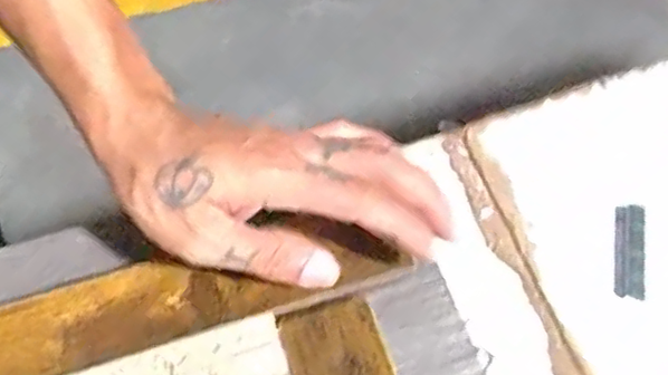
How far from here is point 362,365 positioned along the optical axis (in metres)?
0.313

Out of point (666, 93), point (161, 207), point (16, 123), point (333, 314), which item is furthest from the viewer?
point (16, 123)

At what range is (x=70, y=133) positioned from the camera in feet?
4.741

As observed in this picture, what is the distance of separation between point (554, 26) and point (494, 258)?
127.3cm

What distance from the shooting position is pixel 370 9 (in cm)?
155.6

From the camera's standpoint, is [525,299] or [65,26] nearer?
[65,26]

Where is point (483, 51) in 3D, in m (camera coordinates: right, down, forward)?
(0.334, -0.304, 1.519)

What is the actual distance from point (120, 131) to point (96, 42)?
41 mm

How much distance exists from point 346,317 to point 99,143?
0.140 metres

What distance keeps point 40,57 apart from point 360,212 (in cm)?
16.1

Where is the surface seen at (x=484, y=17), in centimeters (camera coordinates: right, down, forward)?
(34.1, -38.7, 153.7)

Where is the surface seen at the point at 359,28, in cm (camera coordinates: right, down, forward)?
(5.7, -36.2, 153.9)

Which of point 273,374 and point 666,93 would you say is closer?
point 273,374

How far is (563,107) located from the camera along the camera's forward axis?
0.415 metres

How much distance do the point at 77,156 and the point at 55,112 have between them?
0.103 metres

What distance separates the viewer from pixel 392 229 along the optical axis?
0.970 feet

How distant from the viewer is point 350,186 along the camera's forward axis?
0.962ft

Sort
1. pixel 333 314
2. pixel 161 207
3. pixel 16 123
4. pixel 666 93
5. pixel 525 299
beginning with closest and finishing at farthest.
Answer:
pixel 161 207, pixel 333 314, pixel 525 299, pixel 666 93, pixel 16 123

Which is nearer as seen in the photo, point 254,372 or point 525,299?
point 254,372

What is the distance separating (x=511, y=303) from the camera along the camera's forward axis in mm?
356

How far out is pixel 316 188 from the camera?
0.956 feet

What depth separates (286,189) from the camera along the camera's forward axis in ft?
0.956

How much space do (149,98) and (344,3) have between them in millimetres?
1282
